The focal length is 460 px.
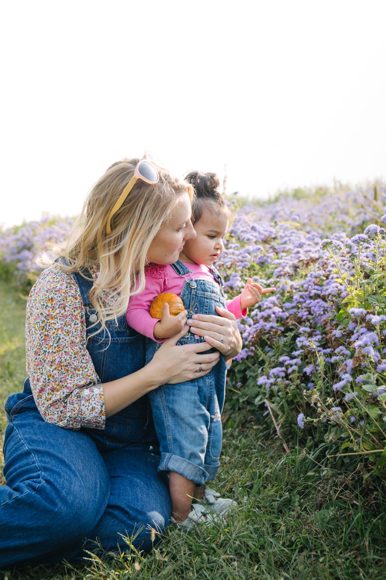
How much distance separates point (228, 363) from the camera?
2.56 m

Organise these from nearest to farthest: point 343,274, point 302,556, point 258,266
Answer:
point 302,556 → point 343,274 → point 258,266

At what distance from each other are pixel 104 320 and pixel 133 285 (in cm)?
23

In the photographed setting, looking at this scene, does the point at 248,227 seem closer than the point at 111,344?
No

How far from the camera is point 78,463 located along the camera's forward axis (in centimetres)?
188

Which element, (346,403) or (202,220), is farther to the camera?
(202,220)

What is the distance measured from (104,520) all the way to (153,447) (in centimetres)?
48

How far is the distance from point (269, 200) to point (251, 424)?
661cm

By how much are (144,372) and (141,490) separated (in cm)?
52

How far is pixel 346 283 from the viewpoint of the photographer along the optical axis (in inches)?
96.0

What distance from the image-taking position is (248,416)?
3.01m

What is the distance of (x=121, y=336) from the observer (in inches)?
84.7

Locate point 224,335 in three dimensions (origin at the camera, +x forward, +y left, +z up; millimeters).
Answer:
(2260, -155, -223)

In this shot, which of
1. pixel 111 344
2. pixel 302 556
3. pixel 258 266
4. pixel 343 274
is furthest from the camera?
pixel 258 266

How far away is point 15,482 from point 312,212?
568 centimetres

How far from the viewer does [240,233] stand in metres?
3.92

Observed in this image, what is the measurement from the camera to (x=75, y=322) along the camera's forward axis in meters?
2.00

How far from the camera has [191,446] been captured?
2.07 m

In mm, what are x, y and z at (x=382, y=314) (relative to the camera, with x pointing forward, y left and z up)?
(2100, -865, -111)

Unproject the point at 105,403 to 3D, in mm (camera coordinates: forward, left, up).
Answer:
(1974, 374, -487)

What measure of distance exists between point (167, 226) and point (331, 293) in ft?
3.35

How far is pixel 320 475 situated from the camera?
7.25ft
